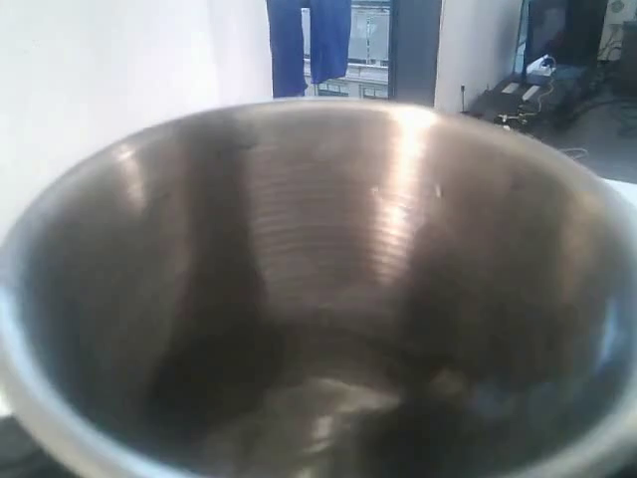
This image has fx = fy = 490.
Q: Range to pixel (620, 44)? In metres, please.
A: Somewhere near 2.122 m.
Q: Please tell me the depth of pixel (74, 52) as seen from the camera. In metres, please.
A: Maybe 0.483 m.
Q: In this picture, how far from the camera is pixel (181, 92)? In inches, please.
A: About 23.3 in.
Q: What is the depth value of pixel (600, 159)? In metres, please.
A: 1.691 m or so.
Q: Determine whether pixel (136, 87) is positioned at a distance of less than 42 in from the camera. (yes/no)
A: Yes.
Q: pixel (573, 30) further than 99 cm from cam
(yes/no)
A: Yes.
